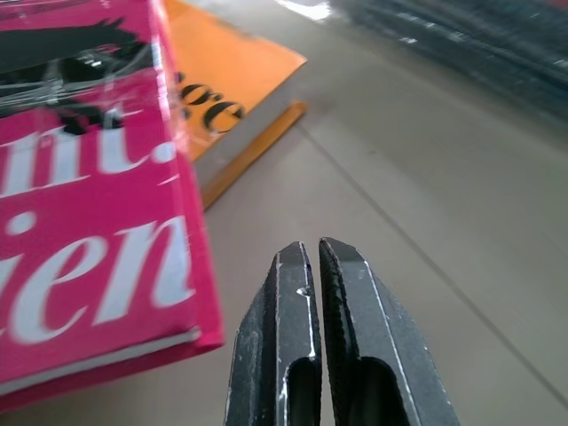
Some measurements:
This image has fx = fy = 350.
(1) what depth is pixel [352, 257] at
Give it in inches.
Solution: ~3.1 in
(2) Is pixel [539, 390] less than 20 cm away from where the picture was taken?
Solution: yes
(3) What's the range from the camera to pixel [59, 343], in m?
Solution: ~0.075 m
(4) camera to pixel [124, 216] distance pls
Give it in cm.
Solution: ~10.5 cm
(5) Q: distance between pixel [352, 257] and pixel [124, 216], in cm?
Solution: ~6.9 cm
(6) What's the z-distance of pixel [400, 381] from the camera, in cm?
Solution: ~5.2 cm
